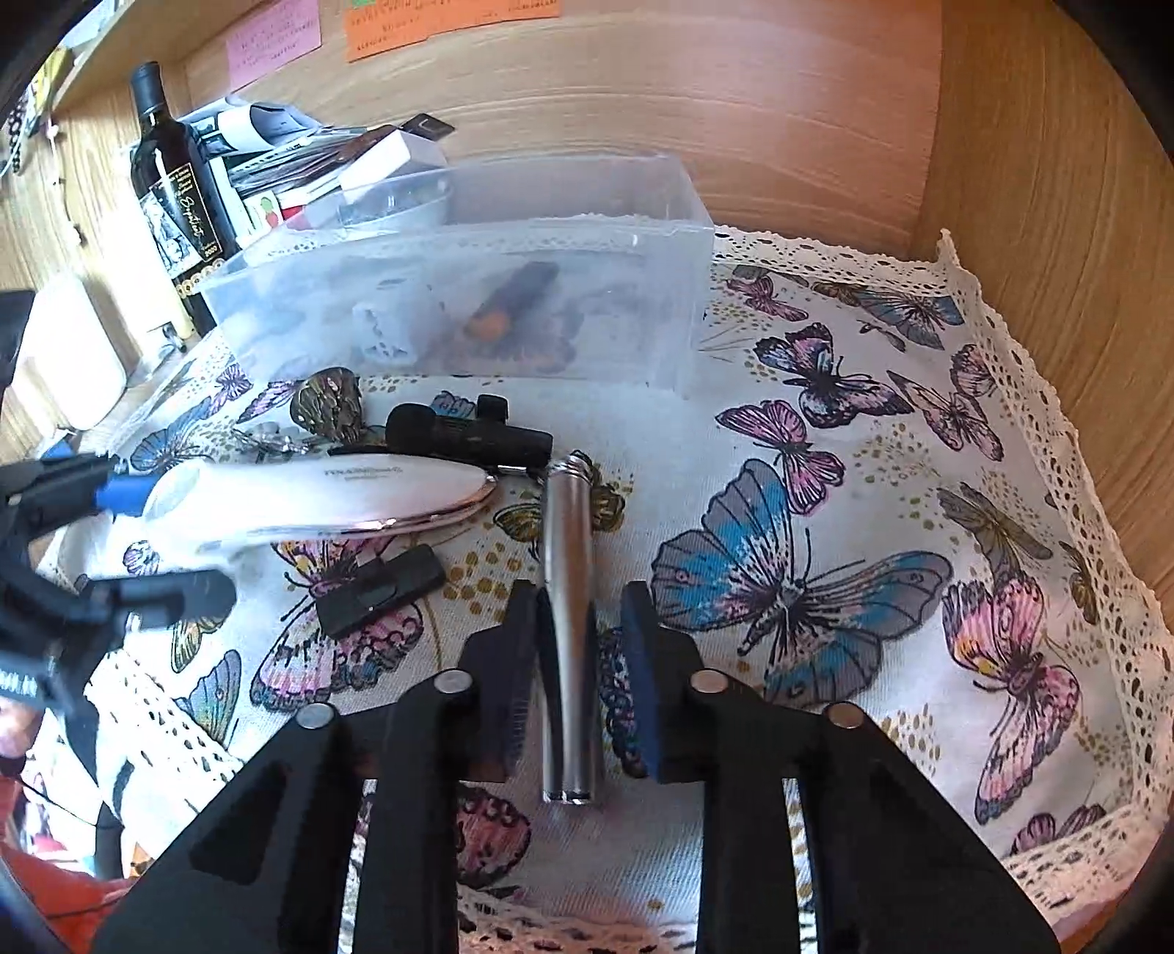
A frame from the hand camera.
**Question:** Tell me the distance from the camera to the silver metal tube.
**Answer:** About 0.092 m.

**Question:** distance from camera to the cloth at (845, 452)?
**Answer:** About 0.159 m.

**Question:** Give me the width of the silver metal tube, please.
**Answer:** About 0.012 m.

